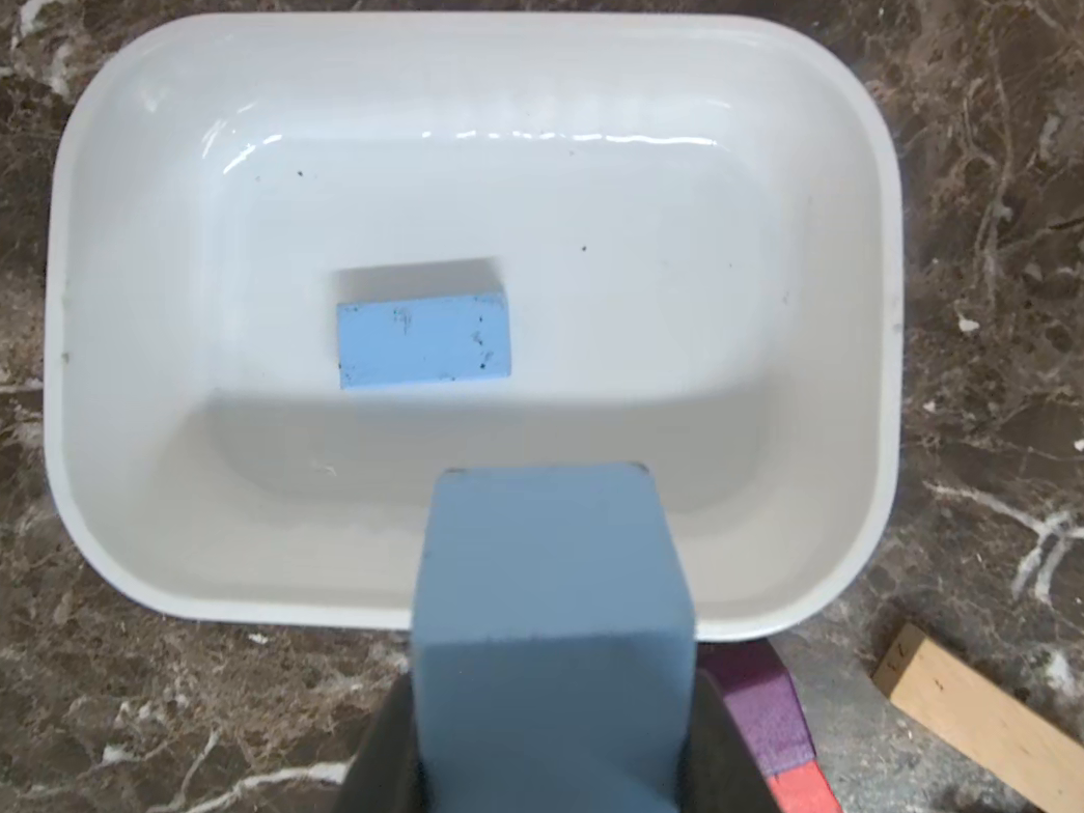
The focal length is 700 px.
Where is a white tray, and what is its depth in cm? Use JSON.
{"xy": [854, 148], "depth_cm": 20.1}
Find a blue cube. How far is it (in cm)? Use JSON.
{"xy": [548, 612], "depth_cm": 7.3}
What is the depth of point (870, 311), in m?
0.20
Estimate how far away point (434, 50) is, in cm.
20.9
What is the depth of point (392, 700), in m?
0.09
